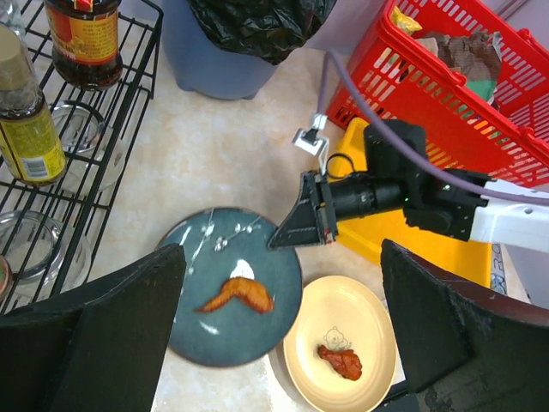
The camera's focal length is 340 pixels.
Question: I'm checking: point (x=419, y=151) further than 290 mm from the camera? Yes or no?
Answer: yes

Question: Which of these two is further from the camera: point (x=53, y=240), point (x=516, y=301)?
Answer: point (x=53, y=240)

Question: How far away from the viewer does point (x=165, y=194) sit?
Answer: 503 mm

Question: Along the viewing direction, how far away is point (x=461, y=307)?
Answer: 80 mm

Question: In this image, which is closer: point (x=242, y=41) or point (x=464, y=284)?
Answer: point (x=464, y=284)

